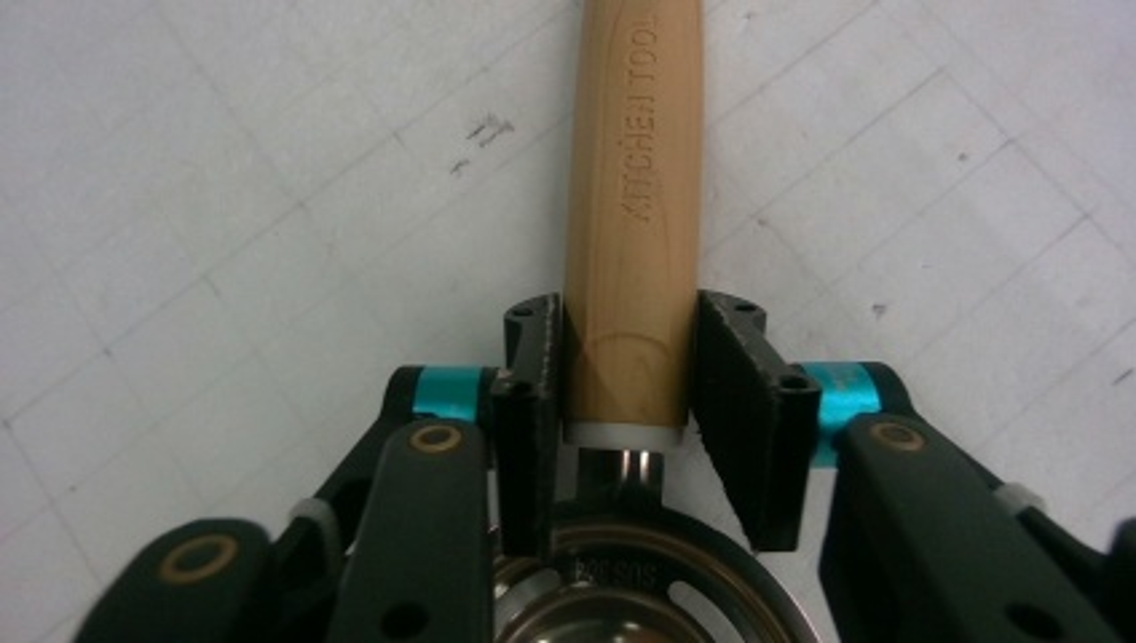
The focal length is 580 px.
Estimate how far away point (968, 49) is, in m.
0.11
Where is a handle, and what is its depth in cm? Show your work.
Pixel: (636, 137)
Endpoints: (569, 220), (697, 227)
Apparent size = sqrt((697 - 569)**2 + (227 - 220)**2) = 128 px
True size ~ 2.0 cm
Distance from the camera = focal length * true size / apparent size = 580 * 2.0 / 128 = 9.1 cm
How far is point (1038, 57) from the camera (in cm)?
11.1
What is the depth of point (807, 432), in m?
0.07
